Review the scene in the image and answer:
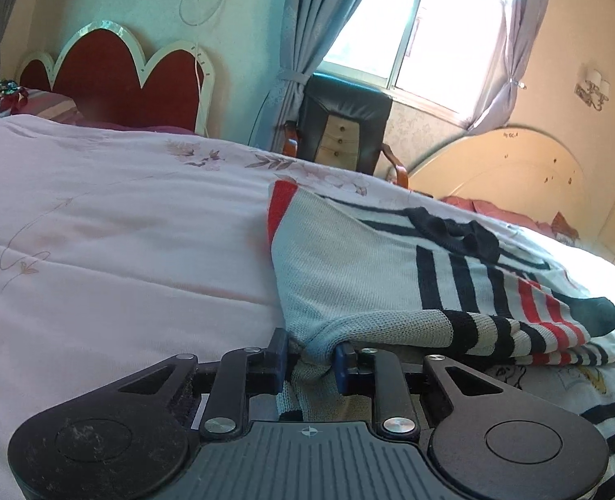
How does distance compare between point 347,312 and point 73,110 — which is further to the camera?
point 73,110

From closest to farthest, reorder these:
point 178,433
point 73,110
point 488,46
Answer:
point 178,433
point 73,110
point 488,46

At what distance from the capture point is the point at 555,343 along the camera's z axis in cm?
18.2

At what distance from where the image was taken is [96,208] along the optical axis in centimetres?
22.4

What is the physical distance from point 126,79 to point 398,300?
1753 mm

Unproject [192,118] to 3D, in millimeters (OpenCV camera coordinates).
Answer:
(-601, -692, 1427)

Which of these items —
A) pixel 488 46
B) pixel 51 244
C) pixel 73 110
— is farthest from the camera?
pixel 488 46

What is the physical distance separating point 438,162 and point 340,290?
5.644 ft

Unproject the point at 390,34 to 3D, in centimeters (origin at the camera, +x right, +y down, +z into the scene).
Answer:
(44.6, -117.8, 132.0)

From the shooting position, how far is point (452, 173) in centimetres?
167.5

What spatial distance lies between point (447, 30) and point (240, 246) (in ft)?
6.032

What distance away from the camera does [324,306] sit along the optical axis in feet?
0.599

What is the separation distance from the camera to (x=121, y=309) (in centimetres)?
15.0

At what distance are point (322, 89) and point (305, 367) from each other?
1.479 m

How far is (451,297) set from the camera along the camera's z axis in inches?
9.23

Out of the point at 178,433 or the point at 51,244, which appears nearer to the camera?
the point at 178,433

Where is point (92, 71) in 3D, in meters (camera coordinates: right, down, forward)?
(-1.197, -1.016, 1.180)

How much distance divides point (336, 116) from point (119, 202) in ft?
4.471

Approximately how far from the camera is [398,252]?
27.1cm

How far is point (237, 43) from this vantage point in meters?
1.291

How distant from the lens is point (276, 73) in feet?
4.569

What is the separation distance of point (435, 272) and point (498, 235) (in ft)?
0.872
